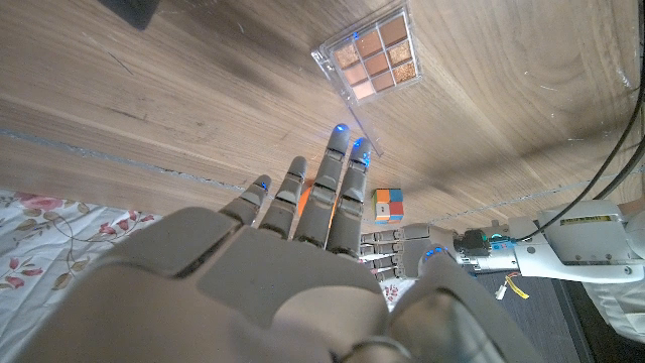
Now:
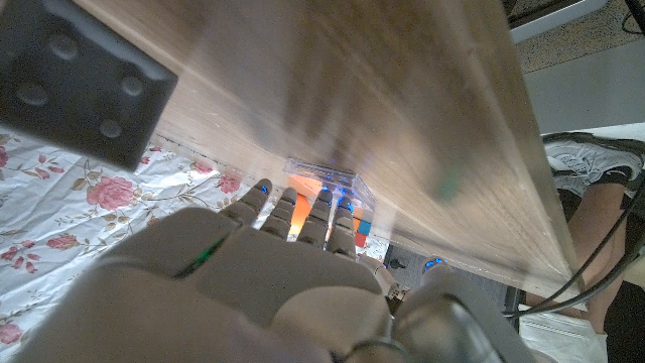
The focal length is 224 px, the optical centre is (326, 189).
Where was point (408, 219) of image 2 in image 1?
[454, 106]
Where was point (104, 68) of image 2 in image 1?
out of view
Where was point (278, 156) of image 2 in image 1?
[308, 60]
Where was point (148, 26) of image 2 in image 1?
out of view
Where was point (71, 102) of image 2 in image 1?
out of view
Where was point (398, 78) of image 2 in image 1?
out of view
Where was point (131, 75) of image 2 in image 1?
out of view
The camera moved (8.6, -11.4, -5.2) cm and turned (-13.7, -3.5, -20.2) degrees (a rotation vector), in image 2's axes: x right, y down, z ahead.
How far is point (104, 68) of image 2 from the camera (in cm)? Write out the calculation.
Same point in image 1: out of view, so can't triangulate
Depth by eye: about 10.3 cm
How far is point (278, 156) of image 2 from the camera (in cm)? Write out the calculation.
Same point in image 1: (308, 60)
Lens distortion: small, but non-square pixels can throw off triangulation
Depth by eye: about 21.6 cm
